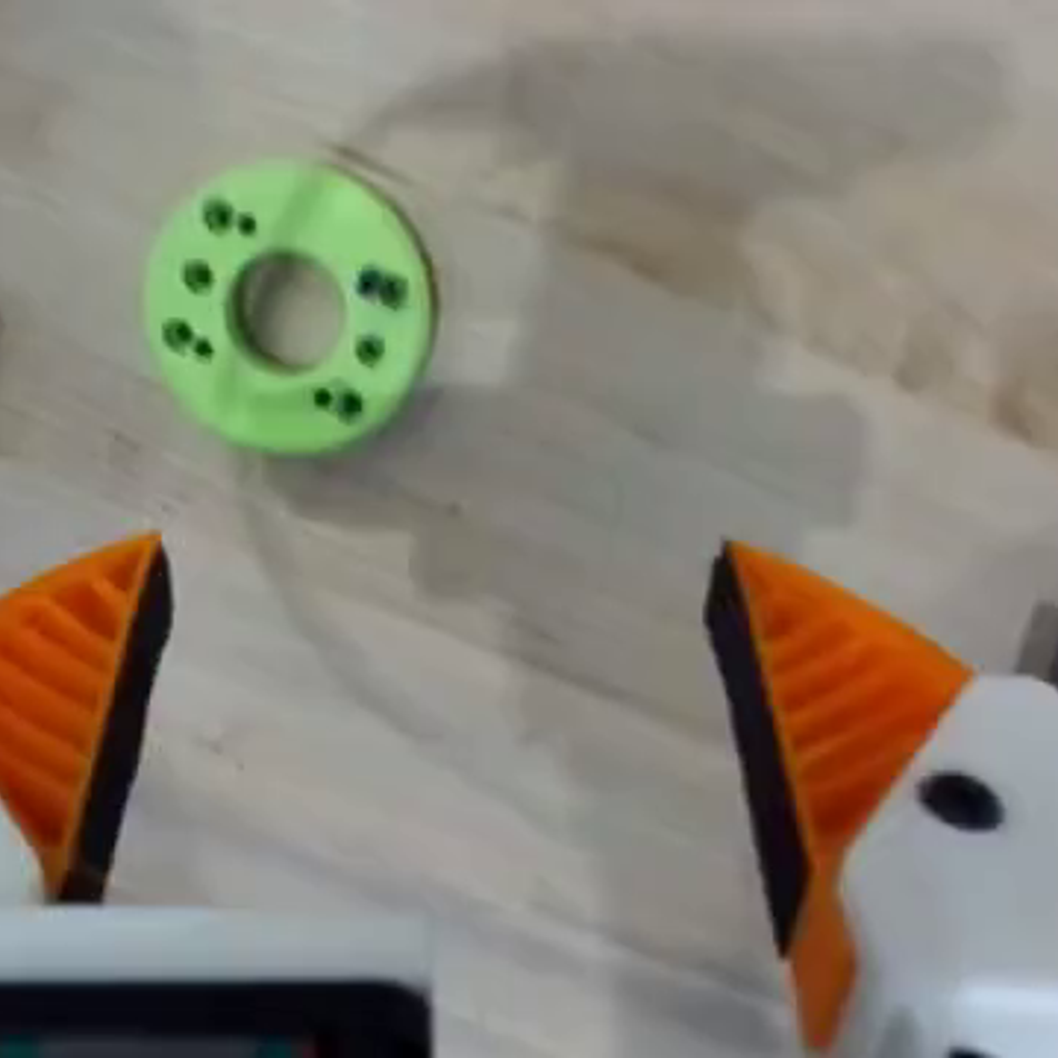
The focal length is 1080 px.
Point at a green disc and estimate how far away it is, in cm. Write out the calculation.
Position in the image: (283, 207)
Endpoints: (145, 307), (433, 307)
Span in pixels = 433 - 145 = 288 px
Real span ≈ 8.9 cm
Depth = focal length · real span / span in pixels = 1080 · 8.9 / 288 = 33.4 cm
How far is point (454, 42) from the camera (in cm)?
32.6
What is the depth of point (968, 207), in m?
0.33
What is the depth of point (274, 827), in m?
0.41
